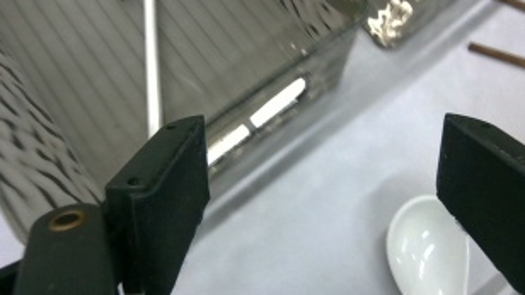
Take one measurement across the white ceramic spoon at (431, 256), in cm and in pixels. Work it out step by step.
True span ≈ 4.1 cm
Edges: (387, 256), (467, 256)
Span in the image = 467 - 387 = 80 px
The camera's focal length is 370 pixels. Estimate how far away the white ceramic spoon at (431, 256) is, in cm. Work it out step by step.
Distance = focal length · true span / span in the image = 370 · 4.1 / 80 = 19.0 cm
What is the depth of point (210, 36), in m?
0.227
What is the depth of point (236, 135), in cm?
16.6
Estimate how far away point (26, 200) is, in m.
0.135
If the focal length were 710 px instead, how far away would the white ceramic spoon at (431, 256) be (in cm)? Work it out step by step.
Distance = focal length · true span / span in the image = 710 · 4.1 / 80 = 36.4 cm
